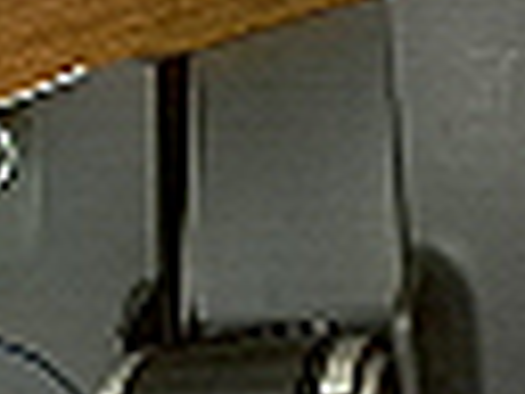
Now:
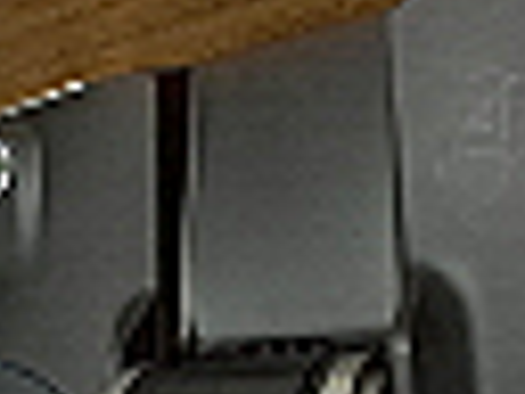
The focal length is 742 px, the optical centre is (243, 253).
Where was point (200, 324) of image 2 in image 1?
[201, 308]
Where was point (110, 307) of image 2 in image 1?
[112, 294]
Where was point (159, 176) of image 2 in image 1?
[160, 162]
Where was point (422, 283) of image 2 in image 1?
[422, 265]
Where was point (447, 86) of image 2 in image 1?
[446, 66]
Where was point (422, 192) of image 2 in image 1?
[422, 173]
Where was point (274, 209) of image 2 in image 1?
[275, 193]
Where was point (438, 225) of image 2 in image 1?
[439, 205]
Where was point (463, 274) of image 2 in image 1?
[464, 256]
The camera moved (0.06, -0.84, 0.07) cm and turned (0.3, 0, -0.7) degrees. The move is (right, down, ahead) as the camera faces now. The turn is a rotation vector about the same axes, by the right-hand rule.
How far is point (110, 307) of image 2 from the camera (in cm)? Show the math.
Match in image 1: (112, 294)
Lens distortion: small
With the camera's turn undone = (112, 294) rotated by (-0.3, 0, 0.7) degrees = (111, 296)
Shift in y = 296 − 307 = -11 px
Pixels from centre = 296 − 253 = 43 px
Depth = (focal length × move down − pixels from centre × move ahead) ÷ shift = (742 × (-0.84) − 43 × 0.07) ÷ (-11) = (-623.28 − 3.01) ÷ (-11) = -626.29 ÷ (-11) = 56.9 cm
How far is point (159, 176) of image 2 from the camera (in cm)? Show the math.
Match in image 1: (160, 162)
Lens distortion: small
With the camera's turn undone = (160, 162) rotated by (-0.3, 0, 0.7) degrees = (161, 165)
Shift in y = 165 − 176 = -11 px
Pixels from centre = 165 − 253 = -88 px
Depth = (focal length × move down − pixels from centre × move ahead) ÷ shift = (742 × (-0.84) − (-88) × 0.07) ÷ (-11) = (-623.28 − (-6.16)) ÷ (-11) = -617.12 ÷ (-11) = 56.1 cm
